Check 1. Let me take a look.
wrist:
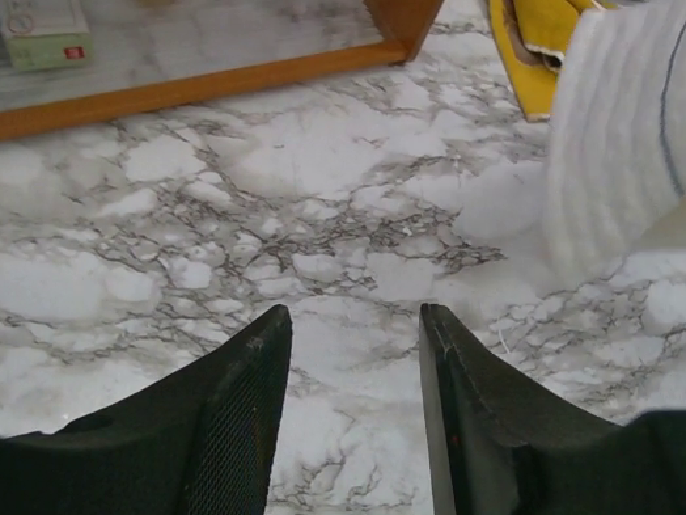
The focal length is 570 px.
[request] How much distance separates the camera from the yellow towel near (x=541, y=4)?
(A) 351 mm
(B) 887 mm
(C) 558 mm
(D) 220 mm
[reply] C
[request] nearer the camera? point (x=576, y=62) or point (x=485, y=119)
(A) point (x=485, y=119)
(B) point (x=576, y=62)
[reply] B
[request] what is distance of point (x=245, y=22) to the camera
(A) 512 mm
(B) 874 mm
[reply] A
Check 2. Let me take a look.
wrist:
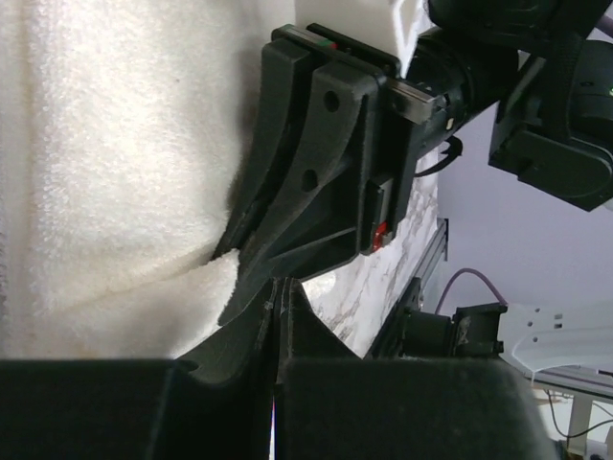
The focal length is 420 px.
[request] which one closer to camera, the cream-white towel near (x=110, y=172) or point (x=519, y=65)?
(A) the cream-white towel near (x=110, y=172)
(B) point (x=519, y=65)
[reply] A
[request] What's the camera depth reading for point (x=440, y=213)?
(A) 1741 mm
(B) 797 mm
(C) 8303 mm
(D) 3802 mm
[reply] B
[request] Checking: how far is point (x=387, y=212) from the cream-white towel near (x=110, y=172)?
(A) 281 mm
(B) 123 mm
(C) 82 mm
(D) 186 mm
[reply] B
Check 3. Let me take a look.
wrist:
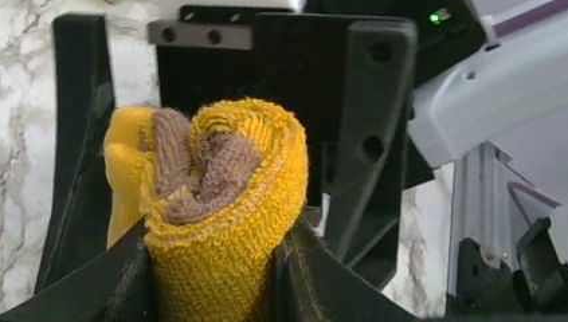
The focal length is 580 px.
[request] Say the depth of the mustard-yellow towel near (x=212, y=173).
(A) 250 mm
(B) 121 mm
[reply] B
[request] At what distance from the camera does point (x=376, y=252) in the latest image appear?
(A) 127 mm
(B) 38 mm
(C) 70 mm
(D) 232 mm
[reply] D
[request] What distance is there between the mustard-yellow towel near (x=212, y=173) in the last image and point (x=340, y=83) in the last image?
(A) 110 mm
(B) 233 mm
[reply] A
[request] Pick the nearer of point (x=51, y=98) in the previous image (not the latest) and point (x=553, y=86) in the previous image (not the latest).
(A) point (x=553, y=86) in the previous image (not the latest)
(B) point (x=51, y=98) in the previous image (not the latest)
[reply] B
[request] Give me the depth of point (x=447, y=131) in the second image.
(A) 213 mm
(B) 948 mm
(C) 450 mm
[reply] A
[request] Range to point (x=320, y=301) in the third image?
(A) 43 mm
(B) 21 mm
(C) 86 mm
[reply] C
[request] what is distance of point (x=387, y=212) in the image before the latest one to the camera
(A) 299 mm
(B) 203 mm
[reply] B
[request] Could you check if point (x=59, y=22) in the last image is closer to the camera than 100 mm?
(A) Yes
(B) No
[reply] B
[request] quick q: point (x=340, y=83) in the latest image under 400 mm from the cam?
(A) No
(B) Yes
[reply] B
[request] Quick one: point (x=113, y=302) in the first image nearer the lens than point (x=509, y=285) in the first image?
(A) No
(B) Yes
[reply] B
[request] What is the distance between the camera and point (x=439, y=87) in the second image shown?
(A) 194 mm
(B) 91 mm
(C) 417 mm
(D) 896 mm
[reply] A
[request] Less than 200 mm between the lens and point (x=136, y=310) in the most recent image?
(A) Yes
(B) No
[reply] A
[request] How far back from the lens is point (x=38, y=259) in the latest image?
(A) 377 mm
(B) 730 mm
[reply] A
